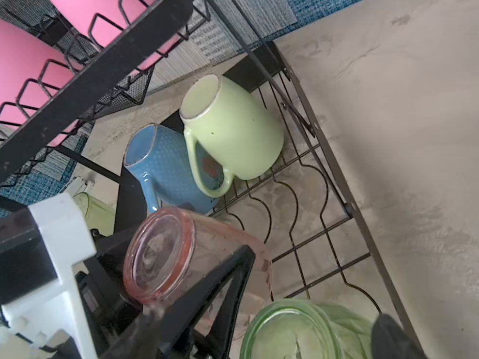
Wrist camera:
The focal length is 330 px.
The depth at the blue mug @ <157, 163> is 0.35 m.
The width across the pale-green mug @ <225, 117> works out to 0.09 m.
The pale-green mug @ <225, 117> lies at roughly 0.33 m from the camera.
